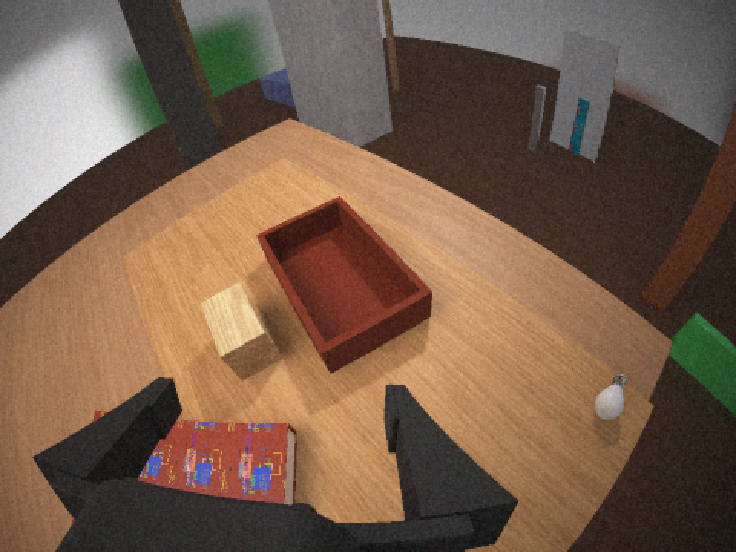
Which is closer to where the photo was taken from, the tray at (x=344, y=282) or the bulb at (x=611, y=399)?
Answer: the bulb
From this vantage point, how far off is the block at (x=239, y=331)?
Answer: 29.3 centimetres
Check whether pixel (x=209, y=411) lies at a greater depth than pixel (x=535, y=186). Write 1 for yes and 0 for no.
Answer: 0
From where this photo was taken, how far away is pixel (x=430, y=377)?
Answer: 30.3 centimetres
